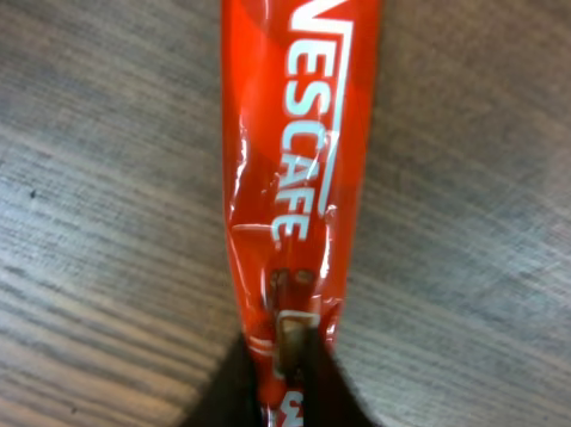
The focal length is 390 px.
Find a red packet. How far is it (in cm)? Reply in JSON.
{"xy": [299, 43], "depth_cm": 7.0}
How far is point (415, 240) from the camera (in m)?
0.093
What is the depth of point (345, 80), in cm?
7.3
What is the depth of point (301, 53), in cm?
7.0
